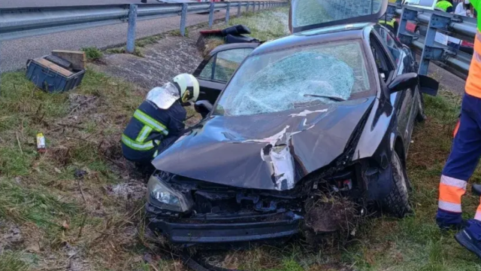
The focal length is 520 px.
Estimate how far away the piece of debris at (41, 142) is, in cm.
476.2
